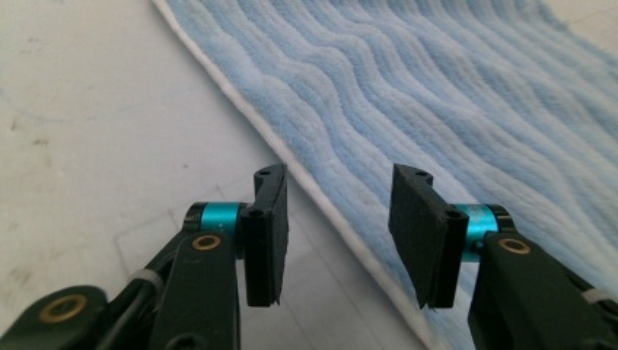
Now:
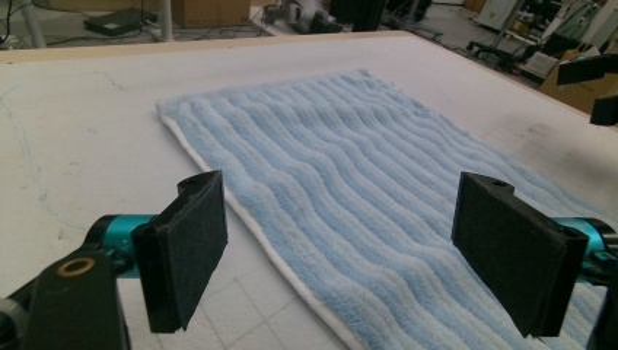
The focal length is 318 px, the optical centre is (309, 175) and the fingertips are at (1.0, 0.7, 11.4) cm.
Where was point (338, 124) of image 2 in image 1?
[378, 2]
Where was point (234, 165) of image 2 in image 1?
[237, 53]
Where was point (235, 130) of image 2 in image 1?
[240, 6]
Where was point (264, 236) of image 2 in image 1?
[275, 136]
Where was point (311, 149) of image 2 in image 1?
[336, 34]
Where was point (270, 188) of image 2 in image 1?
[281, 80]
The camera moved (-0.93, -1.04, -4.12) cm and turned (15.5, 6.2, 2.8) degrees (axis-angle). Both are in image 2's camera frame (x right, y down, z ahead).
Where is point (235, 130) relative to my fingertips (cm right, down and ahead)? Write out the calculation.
In image 1: (240, 6)
Lens distortion: small
Without the rotation = (240, 6) rotated by (-15.5, -6.2, -2.8) degrees = (206, 105)
Shift in x = 206 − 235 = -29 px
Pixels from centre = 206 − 309 = -103 px
Depth = (focal length × move right − pixels from centre × move ahead) / shift = (318 × (-0.93) − (-103) × (-4.12)) / (-29) = (-295.74 − 424.36) / (-29) = -720.1 / (-29) = 24.8 cm
Right of the camera = (x − centre x) × depth / focal length = (235 − 309) × 24.8 / 318 = -5.8 cm
Down from the camera = (y − centre y) × depth / focal length = (130 − 175) × 24.8 / 318 = -3.5 cm
From the fingertips = (right, down, depth) − fingertips = (-5.8, -3.5, 24.8) − (1.0, 0.7, 11.4) = (-6.8, -4.2, 13.4) cm
Would closing now pinch that exact spot? no
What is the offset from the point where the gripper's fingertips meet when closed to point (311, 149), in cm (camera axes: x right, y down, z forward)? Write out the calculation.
In image 1: (336, 34)
Lens distortion: small
Without the rotation = (336, 34) rotated by (-15.5, -6.2, -2.8) degrees = (296, 128)
Shift in y = 128 − 149 = -21 px
Pixels from centre = 128 − 175 = -47 px
Depth = (focal length × move down − pixels from centre × move ahead) / shift = (318 × (-1.04) − (-47) × (-4.12)) / (-21) = (-330.72 − 193.64) / (-21) = -524.36 / (-21) = 25.0 cm
Right of the camera = (x − centre x) × depth / focal length = (311 − 309) × 25.0 / 318 = 0.2 cm
Down from the camera = (y − centre y) × depth / focal length = (149 − 175) × 25.0 / 318 = -2.0 cm
From the fingertips = (right, down, depth) − fingertips = (0.2, -2.0, 25.0) − (1.0, 0.7, 11.4) = (-0.8, -2.7, 13.6) cm
Would closing now pinch that exact spot? no
